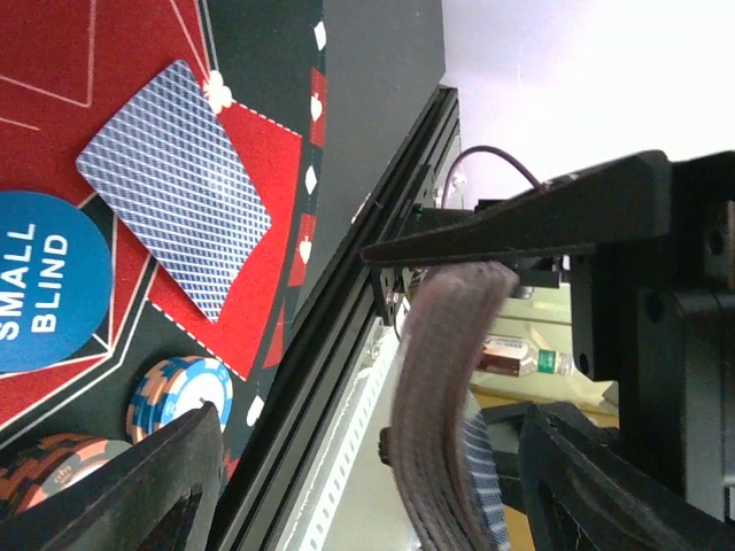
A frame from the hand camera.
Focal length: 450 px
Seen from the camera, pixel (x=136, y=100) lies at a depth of 0.148 metres.
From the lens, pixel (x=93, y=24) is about 0.133 metres away.
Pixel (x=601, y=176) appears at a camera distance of 0.104 metres.
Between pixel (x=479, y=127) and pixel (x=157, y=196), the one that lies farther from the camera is pixel (x=479, y=127).
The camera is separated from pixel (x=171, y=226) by 0.164 metres.
